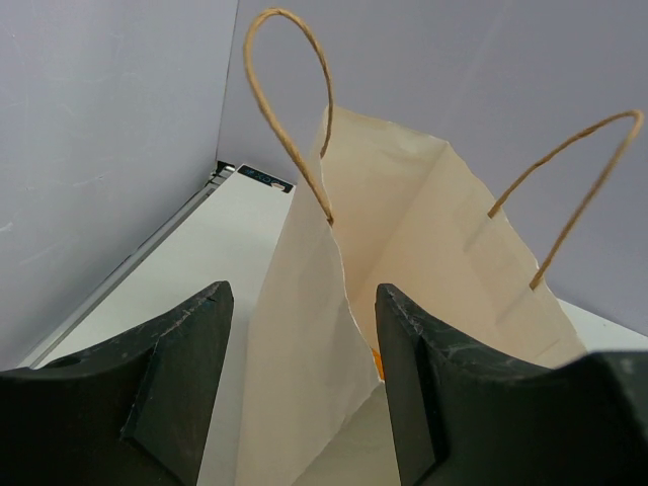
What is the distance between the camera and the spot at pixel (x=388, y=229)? 42.1 centimetres
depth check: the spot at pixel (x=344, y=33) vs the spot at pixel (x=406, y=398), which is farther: the spot at pixel (x=344, y=33)
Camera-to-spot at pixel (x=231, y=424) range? 42.4 centimetres
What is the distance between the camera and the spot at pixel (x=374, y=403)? 14.6 centimetres
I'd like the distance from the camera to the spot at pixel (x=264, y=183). 76.3 centimetres
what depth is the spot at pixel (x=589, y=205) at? 66.6 centimetres
